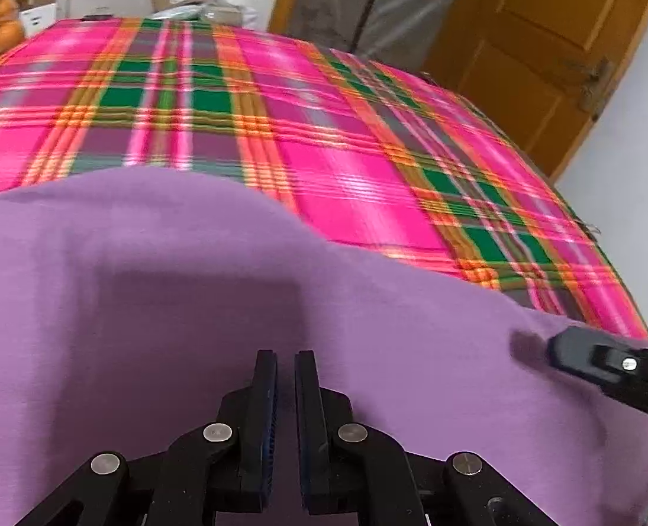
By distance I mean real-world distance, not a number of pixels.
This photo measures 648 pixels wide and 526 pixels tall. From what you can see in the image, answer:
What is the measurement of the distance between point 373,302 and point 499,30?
148.9cm

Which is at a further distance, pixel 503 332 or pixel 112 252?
pixel 503 332

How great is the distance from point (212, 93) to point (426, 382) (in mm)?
280

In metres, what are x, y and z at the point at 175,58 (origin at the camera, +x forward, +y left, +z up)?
(0.326, 0.155, 0.223)

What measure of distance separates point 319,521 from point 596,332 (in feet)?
0.476

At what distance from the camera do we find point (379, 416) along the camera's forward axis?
0.131m

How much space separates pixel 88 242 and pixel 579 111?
1163 millimetres

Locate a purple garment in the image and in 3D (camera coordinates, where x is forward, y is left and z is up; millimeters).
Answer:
(114, 320), at (114, 74, -21)

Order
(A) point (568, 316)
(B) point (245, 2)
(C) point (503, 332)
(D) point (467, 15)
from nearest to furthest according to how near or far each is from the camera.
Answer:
(C) point (503, 332)
(A) point (568, 316)
(B) point (245, 2)
(D) point (467, 15)

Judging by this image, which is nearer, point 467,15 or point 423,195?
point 423,195

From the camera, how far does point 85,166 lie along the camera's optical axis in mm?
178

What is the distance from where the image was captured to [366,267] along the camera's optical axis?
175 mm

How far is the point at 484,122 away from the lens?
0.561 m

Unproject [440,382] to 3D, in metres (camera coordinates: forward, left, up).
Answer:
(0.151, -0.052, -0.052)

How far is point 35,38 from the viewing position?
295mm

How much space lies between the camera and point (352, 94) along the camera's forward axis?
1.302 ft

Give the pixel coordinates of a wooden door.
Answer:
(564,6)

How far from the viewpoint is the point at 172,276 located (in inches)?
5.23

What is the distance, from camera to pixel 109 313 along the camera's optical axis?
11.5 cm
